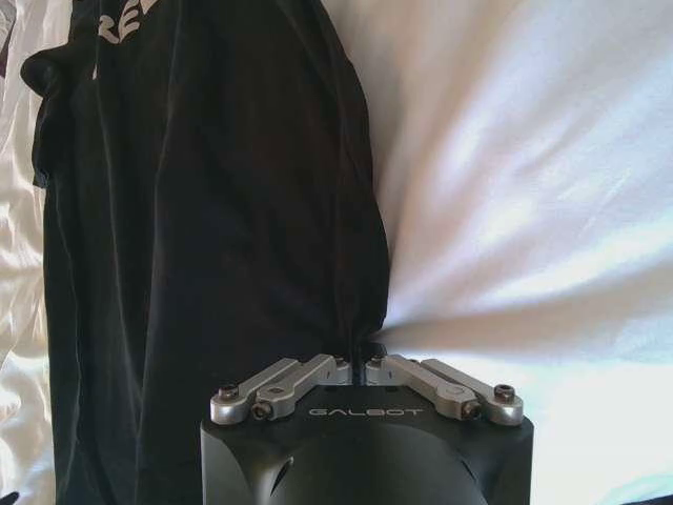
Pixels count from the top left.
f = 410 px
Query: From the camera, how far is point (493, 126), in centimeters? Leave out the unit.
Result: 16.5
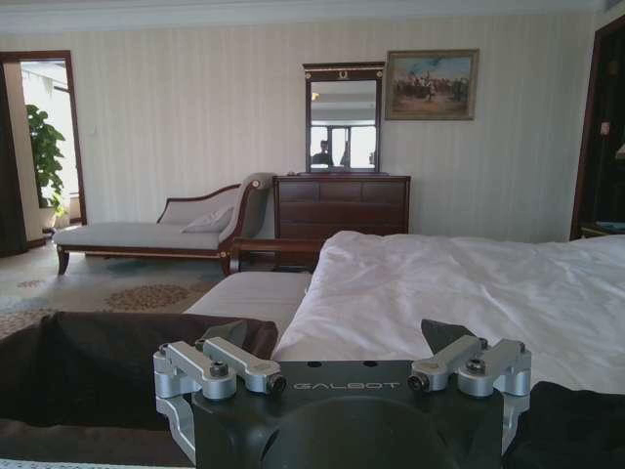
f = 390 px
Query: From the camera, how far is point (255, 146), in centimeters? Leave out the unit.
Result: 361.7
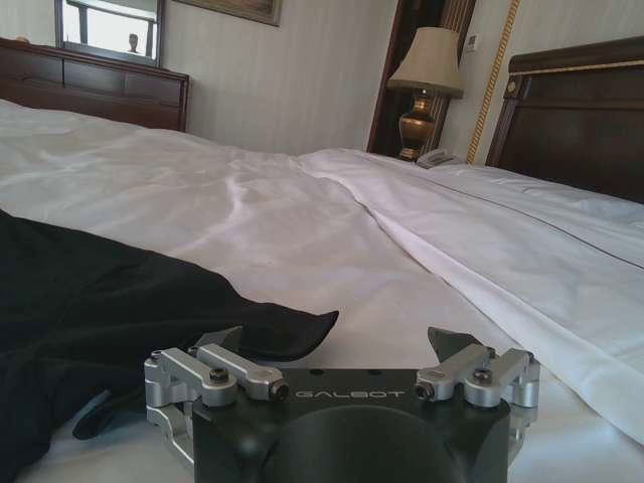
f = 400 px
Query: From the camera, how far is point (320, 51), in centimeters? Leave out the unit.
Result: 316.3
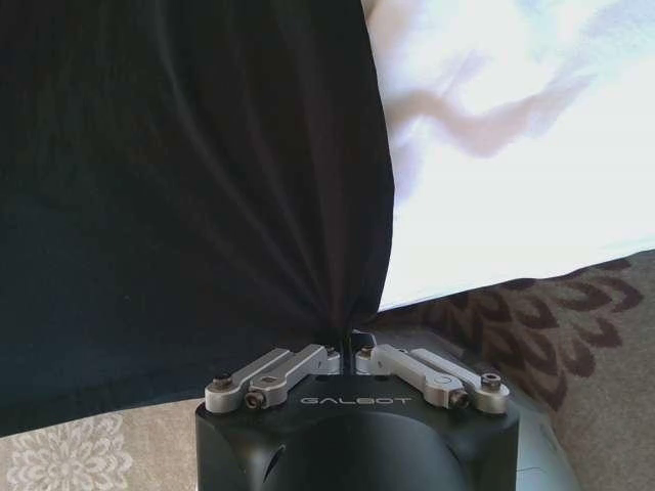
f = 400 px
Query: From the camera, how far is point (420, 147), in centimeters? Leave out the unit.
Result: 21.4
